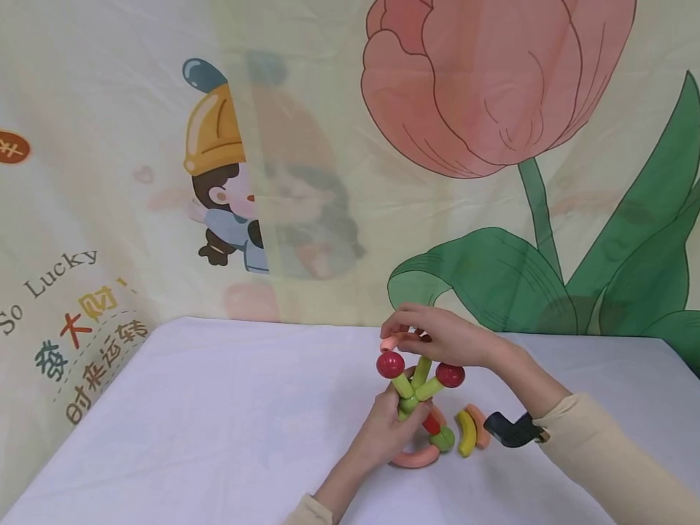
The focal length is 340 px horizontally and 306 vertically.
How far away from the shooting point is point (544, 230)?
51.8 cm

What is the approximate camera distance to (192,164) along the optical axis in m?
0.503

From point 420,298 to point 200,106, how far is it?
46.8 centimetres

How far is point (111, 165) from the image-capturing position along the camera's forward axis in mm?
505

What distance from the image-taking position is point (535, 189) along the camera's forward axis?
47.2cm

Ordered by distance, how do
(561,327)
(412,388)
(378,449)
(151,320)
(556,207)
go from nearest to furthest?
(378,449) → (412,388) → (556,207) → (561,327) → (151,320)

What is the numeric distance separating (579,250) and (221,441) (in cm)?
64.2

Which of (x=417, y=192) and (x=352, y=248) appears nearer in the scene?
(x=417, y=192)

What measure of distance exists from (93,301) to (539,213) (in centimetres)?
78.9

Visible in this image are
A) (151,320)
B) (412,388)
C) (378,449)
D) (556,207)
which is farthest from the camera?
(151,320)

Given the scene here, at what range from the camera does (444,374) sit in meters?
0.401

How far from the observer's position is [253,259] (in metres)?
0.609

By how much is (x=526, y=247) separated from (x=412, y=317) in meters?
0.265

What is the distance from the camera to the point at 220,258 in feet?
2.006

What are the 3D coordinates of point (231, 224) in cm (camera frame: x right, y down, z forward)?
(-19.0, -6.8, 56.7)

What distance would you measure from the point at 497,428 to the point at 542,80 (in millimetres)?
445

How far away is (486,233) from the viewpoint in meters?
0.526

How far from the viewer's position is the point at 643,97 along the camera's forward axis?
39.5cm

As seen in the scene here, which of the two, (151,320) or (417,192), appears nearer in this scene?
(417,192)

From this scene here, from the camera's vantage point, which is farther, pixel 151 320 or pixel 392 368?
pixel 151 320

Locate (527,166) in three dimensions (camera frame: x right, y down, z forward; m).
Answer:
(0.243, -0.146, 0.456)

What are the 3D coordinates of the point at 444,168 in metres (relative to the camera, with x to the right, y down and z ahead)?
(0.129, -0.143, 0.461)

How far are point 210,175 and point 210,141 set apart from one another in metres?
0.055
